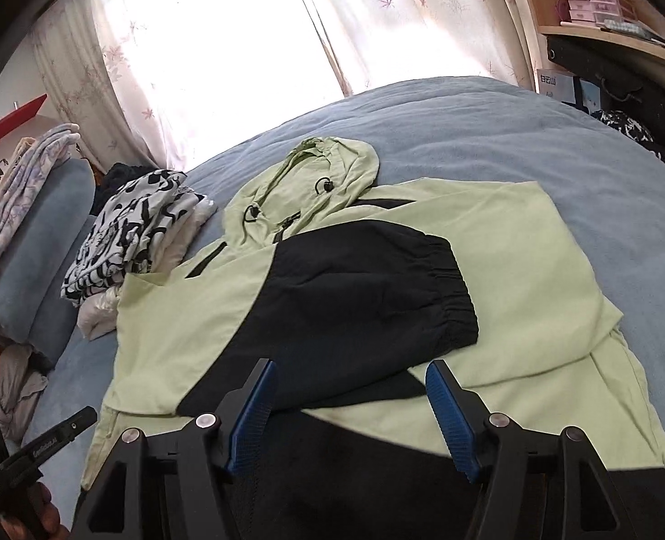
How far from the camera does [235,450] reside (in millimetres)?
63

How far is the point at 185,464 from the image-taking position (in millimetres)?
52

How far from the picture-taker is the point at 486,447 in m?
0.059

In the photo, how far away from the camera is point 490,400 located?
15.7 centimetres

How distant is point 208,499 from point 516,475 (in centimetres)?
7.3

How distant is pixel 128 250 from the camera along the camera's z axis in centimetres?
45.6

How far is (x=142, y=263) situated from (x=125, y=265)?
0.040m

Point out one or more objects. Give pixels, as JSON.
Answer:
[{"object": "folded black-and-white patterned garment", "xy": [135, 221]}, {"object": "black cuffed sleeve", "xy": [361, 294]}]

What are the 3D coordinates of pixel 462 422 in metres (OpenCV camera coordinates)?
(0.040, 0.046, 0.069)

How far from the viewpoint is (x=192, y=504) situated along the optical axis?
0.039 meters

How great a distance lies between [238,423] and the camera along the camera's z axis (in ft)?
0.237

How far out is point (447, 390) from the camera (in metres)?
0.086

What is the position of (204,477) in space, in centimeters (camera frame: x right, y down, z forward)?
(-3.2, 5.0, 4.9)
